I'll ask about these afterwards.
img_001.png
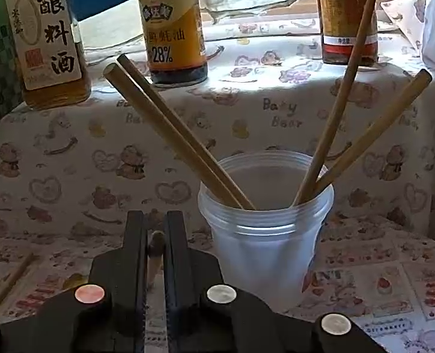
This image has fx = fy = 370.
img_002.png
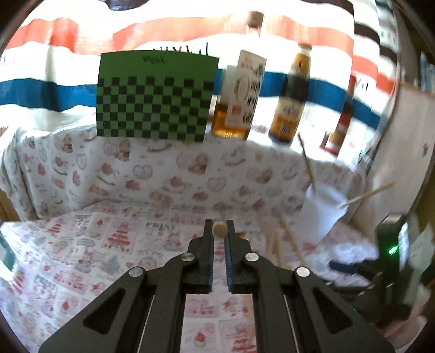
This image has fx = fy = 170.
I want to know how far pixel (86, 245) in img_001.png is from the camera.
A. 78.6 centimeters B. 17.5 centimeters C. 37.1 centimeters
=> C. 37.1 centimeters
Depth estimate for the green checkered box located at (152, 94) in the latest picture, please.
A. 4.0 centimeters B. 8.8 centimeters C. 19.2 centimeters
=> C. 19.2 centimeters
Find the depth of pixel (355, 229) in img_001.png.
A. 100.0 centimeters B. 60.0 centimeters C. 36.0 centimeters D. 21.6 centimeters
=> C. 36.0 centimeters
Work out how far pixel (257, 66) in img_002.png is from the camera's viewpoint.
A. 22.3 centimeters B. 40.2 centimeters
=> A. 22.3 centimeters
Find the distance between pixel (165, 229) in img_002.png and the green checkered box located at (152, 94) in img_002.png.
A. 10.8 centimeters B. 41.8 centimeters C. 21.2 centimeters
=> C. 21.2 centimeters
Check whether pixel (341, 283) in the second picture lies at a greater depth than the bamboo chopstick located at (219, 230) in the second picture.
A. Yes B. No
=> A. Yes
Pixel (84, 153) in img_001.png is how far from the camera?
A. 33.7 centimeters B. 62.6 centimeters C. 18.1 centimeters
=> A. 33.7 centimeters
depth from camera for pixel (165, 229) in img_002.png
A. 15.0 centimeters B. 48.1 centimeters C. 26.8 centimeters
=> C. 26.8 centimeters
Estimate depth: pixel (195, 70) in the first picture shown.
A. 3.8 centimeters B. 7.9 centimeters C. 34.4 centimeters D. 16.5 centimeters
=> C. 34.4 centimeters
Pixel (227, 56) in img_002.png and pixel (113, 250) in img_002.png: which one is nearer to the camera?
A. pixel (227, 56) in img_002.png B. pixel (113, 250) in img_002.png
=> B. pixel (113, 250) in img_002.png
